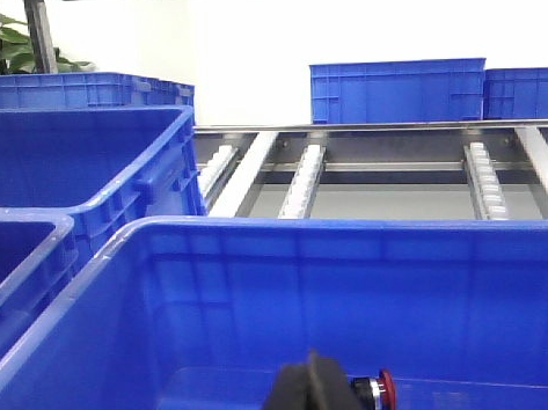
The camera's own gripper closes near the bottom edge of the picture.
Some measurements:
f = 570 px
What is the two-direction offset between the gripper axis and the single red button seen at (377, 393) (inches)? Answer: Go 2.4 in right and 8.2 in down.
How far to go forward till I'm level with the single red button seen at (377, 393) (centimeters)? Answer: About 30.6 cm.
